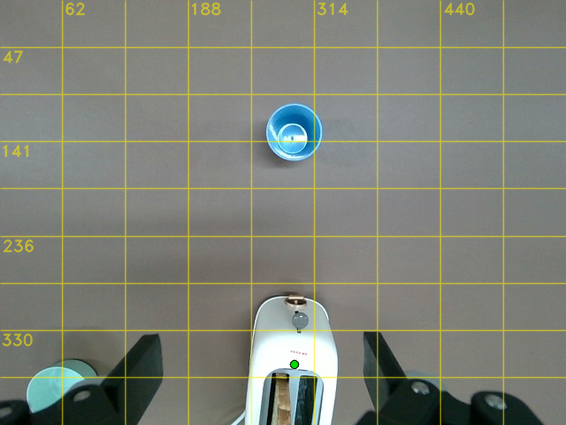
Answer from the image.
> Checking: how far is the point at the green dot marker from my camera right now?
49.0 centimetres
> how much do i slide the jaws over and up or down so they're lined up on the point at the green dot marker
right 2.8 centimetres, down 19.3 centimetres
